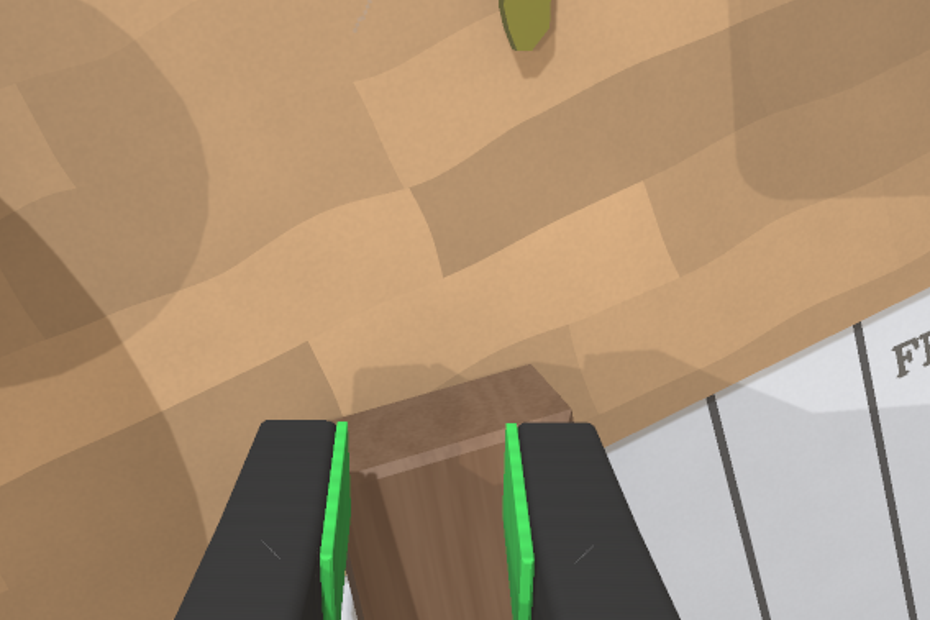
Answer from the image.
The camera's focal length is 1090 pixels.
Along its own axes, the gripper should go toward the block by 0.2 centimeters right and 1.2 centimeters down.
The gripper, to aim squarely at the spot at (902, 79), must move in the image up.
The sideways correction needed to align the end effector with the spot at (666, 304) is 3.7 centimeters right.
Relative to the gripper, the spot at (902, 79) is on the right.
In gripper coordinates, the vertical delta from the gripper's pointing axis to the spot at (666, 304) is 0.3 centimeters up.
